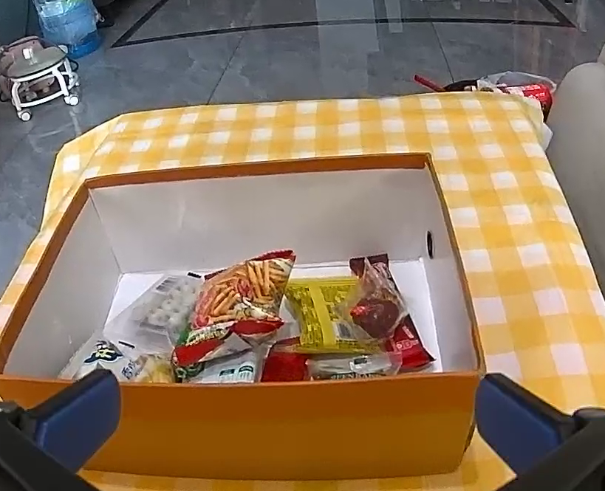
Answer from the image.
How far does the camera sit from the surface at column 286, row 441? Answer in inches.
12.2 inches
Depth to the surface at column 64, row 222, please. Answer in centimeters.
41.3 centimeters
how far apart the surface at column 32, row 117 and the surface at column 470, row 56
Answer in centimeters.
162.9 centimeters
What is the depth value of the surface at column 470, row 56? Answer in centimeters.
188.2 centimeters
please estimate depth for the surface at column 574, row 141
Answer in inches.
32.1 inches
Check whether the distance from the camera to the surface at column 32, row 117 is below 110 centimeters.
no
